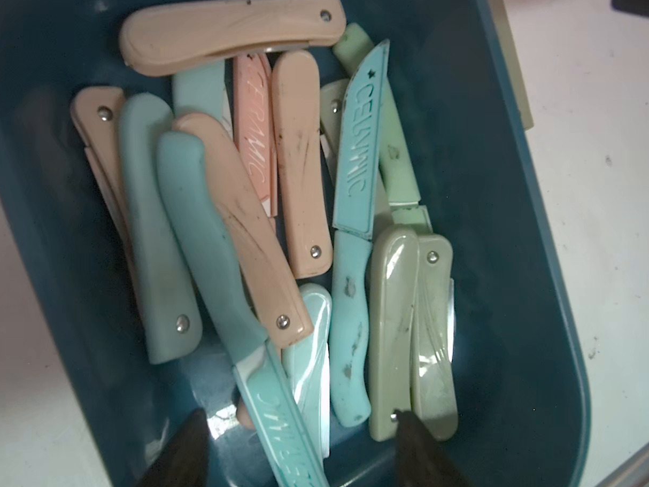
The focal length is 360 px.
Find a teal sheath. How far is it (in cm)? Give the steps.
Pixel: (358, 144)
Opposite edges: (351, 232), (367, 55)
Apparent span = √((367 − 351)² + (232 − 55)²) = 178 px
Real span ≈ 7.7 cm
Depth = focal length × real span ÷ apparent span = 360 × 7.7 ÷ 178 = 15.6 cm
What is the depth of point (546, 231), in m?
0.135
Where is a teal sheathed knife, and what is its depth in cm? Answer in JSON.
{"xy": [284, 411], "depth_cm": 15.3}
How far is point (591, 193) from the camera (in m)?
0.231
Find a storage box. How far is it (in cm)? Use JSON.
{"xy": [527, 255], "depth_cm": 14.3}
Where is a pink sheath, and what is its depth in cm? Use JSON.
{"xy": [256, 133], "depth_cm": 16.0}
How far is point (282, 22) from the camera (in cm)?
15.5
